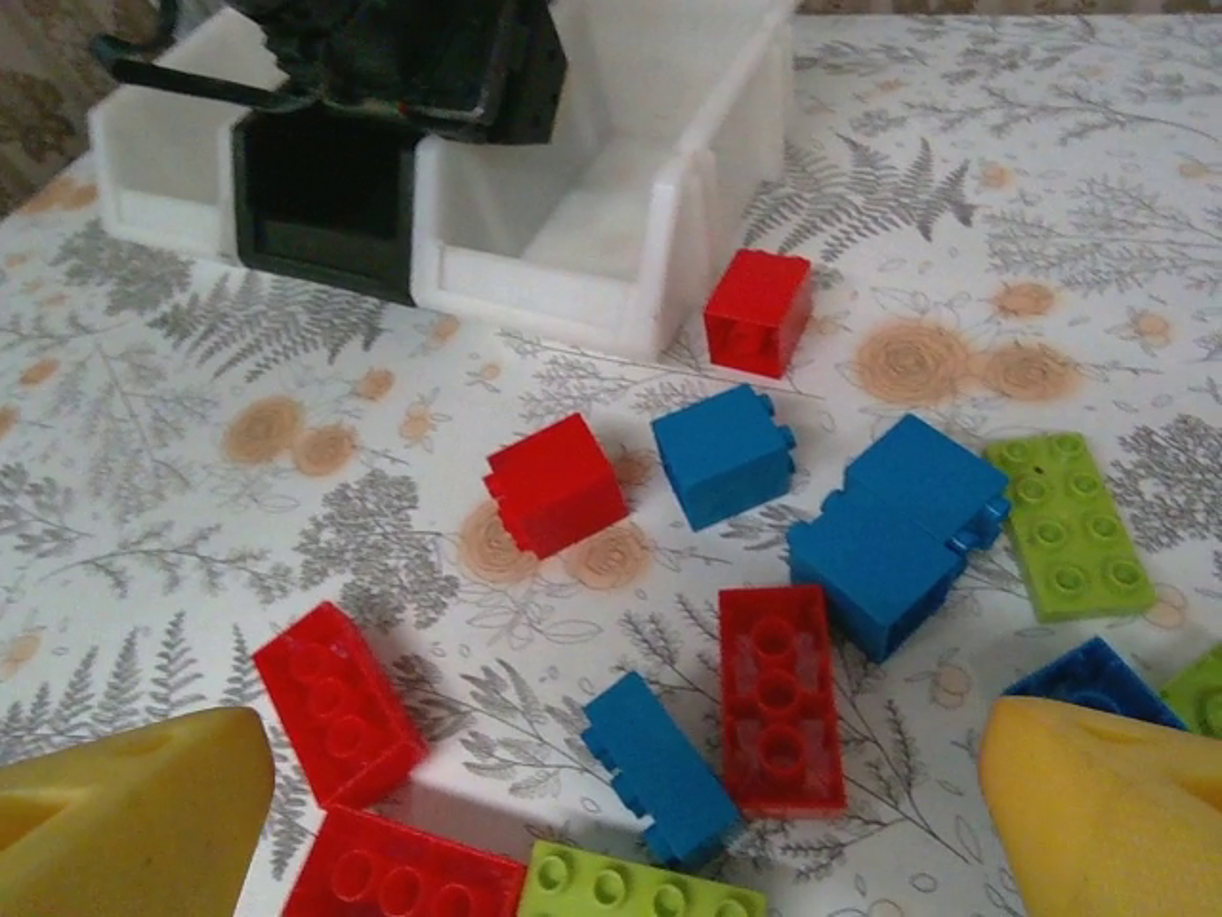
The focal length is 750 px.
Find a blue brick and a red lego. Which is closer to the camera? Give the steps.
Blue brick: pixel (663, 782), depth ≈ 19.7 cm
Red lego: pixel (354, 736), depth ≈ 23.5 cm
Depths: 19.7 < 23.5
Closer: blue brick
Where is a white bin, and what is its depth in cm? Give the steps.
Location: (587, 239)
Edges: (416, 167), (760, 181)
Span in the image = √((760 − 416)² + (181 − 167)²) = 344 px
True span ≈ 16.1 cm
Distance = focal length × true span ÷ span in the image = 750 × 16.1 ÷ 344 = 35.1 cm
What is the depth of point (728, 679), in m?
0.219
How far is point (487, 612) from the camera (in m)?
0.272
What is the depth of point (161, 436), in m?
0.364
